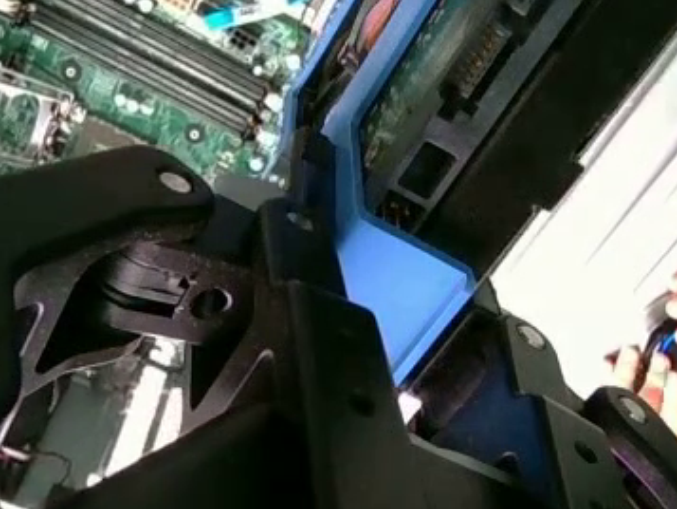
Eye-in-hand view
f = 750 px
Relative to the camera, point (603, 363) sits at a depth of 52 centimetres.
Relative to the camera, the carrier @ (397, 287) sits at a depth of 13 centimetres.
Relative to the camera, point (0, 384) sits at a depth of 7 centimetres.
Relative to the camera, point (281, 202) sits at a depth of 13 centimetres.
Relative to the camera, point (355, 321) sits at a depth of 9 centimetres.
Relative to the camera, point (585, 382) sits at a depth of 53 centimetres.
